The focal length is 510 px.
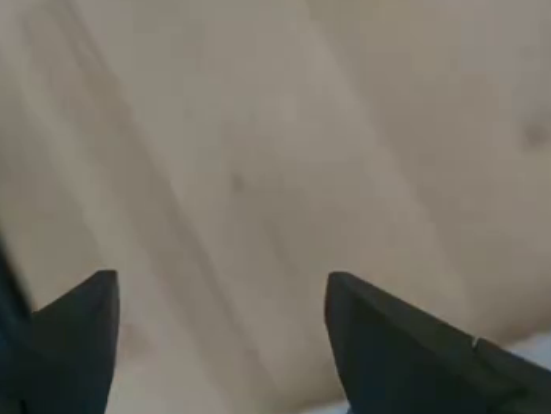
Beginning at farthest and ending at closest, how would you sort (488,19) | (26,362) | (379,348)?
(488,19), (379,348), (26,362)

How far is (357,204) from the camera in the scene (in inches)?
8.89

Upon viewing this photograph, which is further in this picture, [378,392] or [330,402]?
[330,402]

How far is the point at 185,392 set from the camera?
0.24m

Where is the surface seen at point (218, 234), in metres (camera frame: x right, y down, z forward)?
(-0.026, 0.012, 0.230)

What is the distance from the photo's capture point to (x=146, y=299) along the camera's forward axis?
0.23 m

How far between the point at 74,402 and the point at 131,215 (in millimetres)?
173

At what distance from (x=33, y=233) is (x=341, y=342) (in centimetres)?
18.9

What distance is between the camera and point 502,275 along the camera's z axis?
0.23 meters

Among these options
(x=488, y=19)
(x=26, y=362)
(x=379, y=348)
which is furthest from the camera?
(x=488, y=19)

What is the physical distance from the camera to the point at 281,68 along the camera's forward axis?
0.735ft

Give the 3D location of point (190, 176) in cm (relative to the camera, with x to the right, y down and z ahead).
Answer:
(-3.9, -1.4, 22.9)

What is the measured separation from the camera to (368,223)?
0.23 meters

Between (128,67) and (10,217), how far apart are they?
96 millimetres

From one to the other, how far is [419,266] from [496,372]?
0.526 ft

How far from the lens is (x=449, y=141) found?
222 millimetres

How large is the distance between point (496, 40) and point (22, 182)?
0.22m

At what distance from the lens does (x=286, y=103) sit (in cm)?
22.5

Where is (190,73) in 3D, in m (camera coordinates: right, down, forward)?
(-0.039, -0.060, 0.226)

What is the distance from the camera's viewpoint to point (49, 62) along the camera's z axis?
231 millimetres

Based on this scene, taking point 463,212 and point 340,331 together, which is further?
point 463,212

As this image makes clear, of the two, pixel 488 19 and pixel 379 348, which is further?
pixel 488 19

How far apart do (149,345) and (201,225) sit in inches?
2.48
